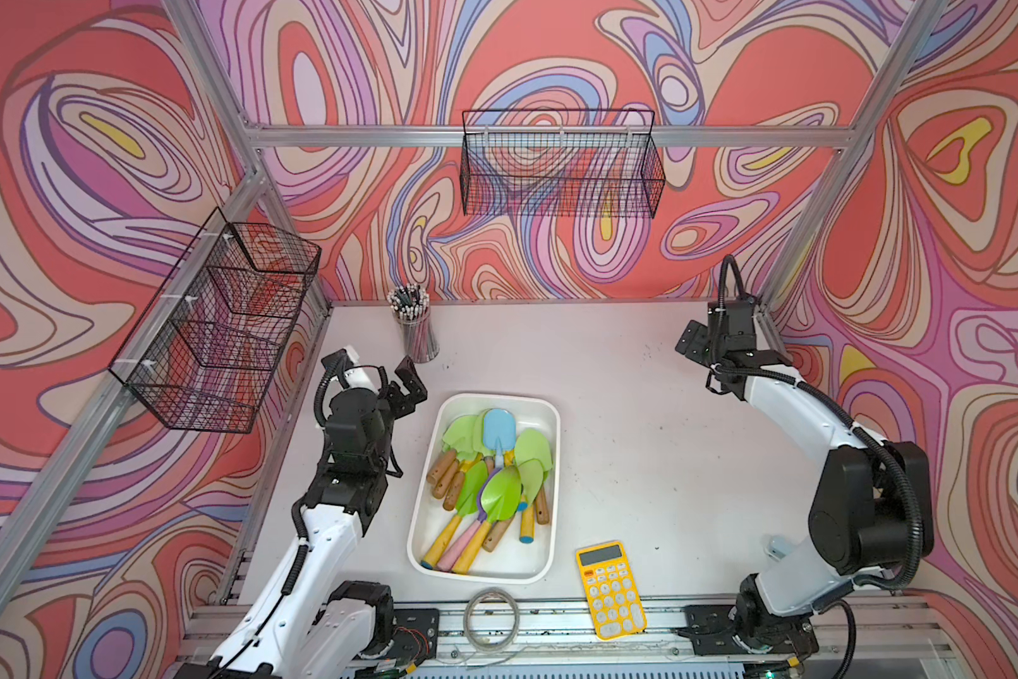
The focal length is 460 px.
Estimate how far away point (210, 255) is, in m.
0.77
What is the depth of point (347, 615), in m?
0.61
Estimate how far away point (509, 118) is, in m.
0.91
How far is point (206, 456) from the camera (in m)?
0.82
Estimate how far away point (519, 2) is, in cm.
76.8
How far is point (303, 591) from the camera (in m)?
0.46
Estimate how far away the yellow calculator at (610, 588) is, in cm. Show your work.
Edge pixels: (585, 594), (634, 582)
Real size ≈ 8.6 cm
Size in pixels = √((634 - 585)² + (594 - 582)²) = 50 px
Depth = focal length × real size / size in pixels = 460 × 8.6 / 50 = 79.1 cm
